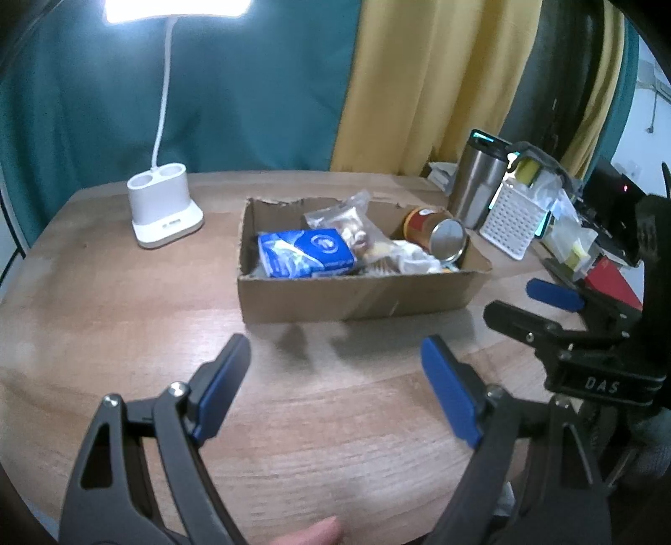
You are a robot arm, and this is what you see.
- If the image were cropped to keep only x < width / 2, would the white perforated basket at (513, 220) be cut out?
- yes
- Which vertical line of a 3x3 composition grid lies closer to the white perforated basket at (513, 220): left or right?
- right
